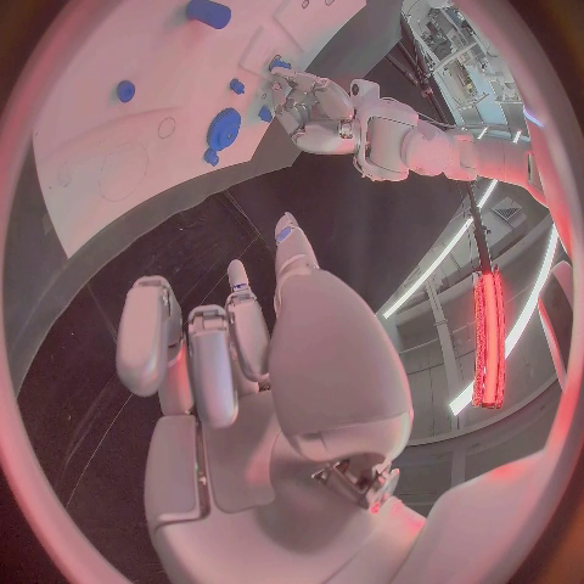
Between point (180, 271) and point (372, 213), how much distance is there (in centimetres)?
116.0

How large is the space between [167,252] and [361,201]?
3.687ft

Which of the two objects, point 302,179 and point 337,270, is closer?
point 302,179

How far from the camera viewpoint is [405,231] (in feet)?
3.238

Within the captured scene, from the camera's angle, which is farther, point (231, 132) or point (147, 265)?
point (147, 265)

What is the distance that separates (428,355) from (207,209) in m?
3.303

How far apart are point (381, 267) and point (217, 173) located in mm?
1193

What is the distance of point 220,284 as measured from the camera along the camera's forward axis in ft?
2.562

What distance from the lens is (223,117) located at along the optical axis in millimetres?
173

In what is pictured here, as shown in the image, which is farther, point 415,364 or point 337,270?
point 415,364

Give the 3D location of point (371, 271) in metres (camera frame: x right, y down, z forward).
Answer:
(0.643, -0.121, 1.140)

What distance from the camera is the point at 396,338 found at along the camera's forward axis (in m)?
2.280

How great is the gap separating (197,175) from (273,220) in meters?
0.782

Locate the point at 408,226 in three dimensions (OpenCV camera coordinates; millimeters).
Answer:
(888, -381, 970)

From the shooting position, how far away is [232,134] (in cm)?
20.9

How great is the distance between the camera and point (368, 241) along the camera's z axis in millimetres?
1051

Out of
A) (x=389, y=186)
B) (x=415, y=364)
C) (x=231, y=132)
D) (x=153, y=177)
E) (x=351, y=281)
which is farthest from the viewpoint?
(x=415, y=364)

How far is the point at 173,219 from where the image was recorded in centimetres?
61.0

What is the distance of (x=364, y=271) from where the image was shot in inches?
45.10

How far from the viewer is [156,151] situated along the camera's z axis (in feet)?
0.432

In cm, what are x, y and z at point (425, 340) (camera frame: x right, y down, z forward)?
(230.0, 64.1, 210.5)

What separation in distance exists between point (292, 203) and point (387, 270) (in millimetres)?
816

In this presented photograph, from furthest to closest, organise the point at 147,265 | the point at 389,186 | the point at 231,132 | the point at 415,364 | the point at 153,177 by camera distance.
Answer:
the point at 415,364, the point at 389,186, the point at 147,265, the point at 231,132, the point at 153,177
